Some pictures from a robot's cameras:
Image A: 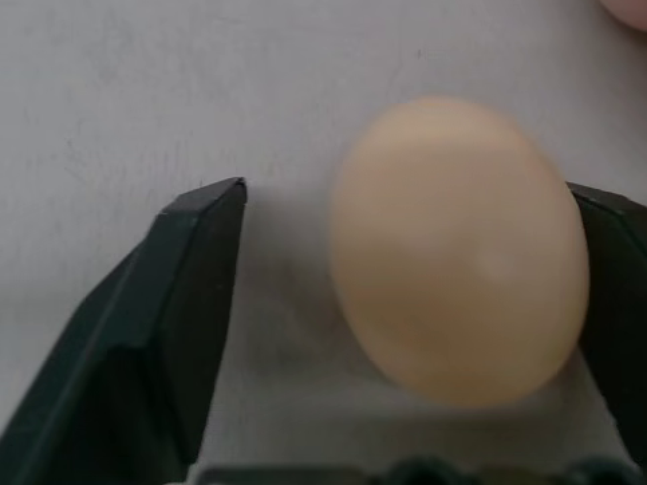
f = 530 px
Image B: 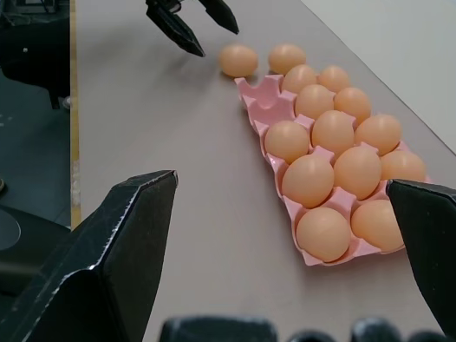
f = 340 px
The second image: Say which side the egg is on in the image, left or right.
Right
